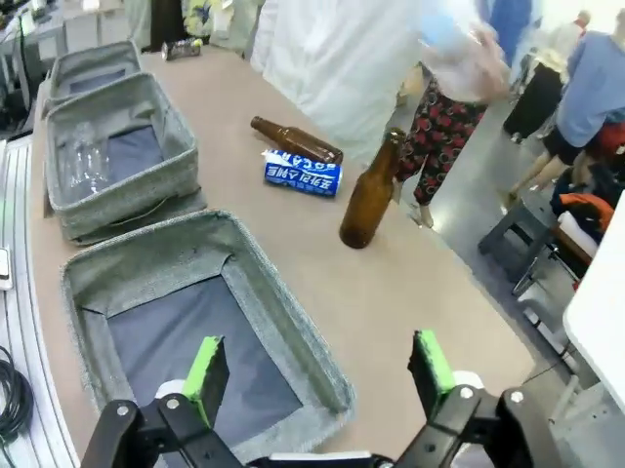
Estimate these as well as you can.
Point (63,24) and point (186,169) differ in depth, and the closer of them is point (186,169).
Measured point to point, point (546,55) and point (558,205) are 222.6 cm apart.
Between point (546,55) and point (441,397), the more distant from the lens is point (546,55).
Between point (558,205) and point (323,331), the one that lies farther from the camera is point (558,205).
